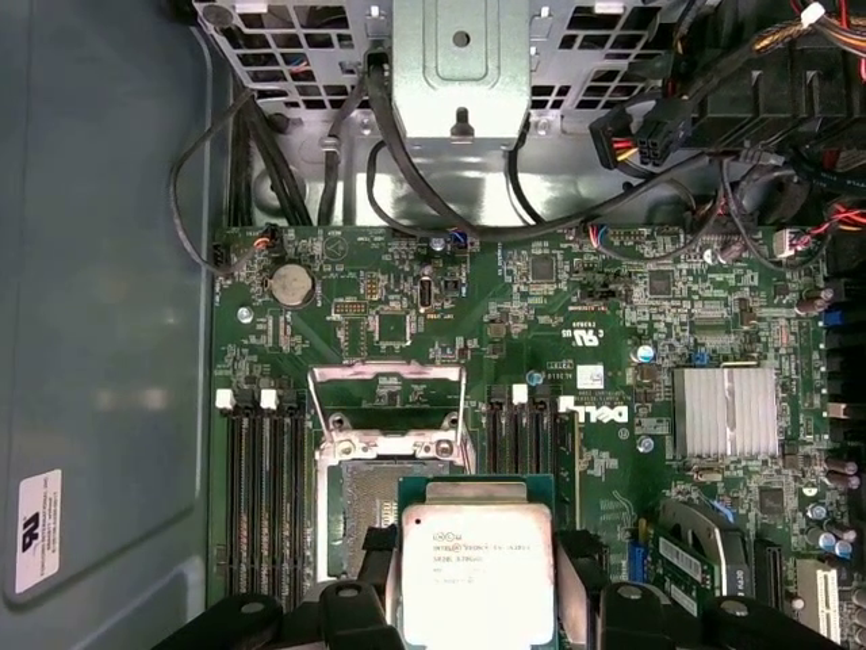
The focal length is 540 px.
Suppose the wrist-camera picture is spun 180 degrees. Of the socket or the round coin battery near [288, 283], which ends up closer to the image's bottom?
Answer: the round coin battery
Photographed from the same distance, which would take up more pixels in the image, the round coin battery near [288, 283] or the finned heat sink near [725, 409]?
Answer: the finned heat sink
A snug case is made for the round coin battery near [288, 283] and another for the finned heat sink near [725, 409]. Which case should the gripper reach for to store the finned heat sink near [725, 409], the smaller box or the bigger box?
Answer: the bigger box
